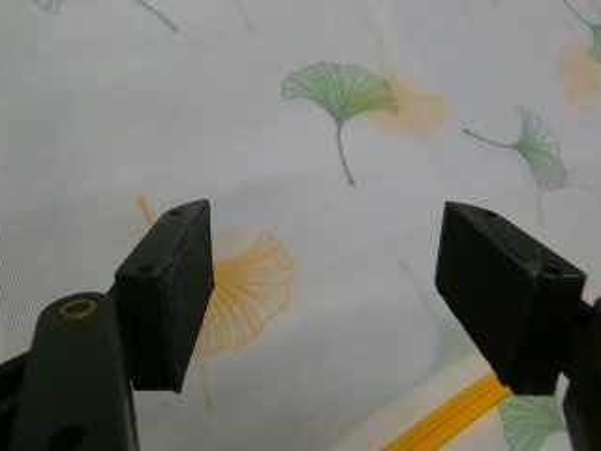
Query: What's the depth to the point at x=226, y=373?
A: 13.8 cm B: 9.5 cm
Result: A
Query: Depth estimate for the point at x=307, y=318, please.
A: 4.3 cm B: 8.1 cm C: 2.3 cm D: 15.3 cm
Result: D
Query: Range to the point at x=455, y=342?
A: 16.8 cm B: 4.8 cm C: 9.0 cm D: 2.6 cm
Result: A
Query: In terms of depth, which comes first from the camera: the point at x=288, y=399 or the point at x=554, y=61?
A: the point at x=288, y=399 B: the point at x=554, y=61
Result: A
